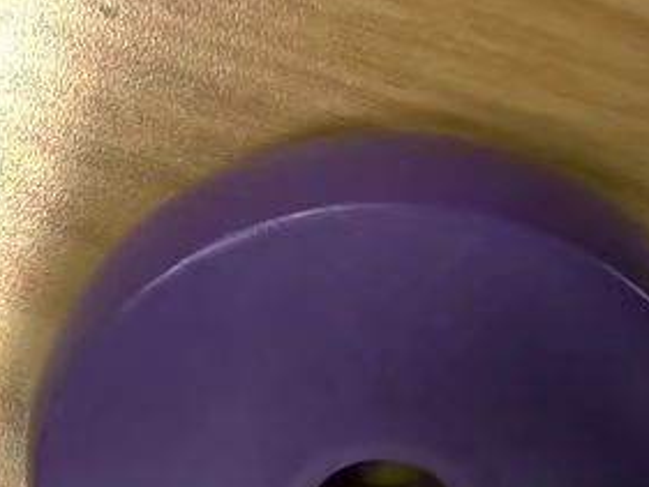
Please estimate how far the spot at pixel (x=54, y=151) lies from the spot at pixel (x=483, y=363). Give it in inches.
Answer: roughly 2.1 inches
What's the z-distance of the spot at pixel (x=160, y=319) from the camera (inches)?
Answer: 3.4 inches.
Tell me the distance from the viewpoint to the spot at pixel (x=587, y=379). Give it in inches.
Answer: I'd estimate 3.4 inches.
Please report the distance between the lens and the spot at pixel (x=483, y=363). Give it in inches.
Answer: Depth: 3.4 inches.
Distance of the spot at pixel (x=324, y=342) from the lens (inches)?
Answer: The spot at pixel (x=324, y=342) sits about 3.4 inches away.
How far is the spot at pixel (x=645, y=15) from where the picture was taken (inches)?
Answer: It's about 3.6 inches away.
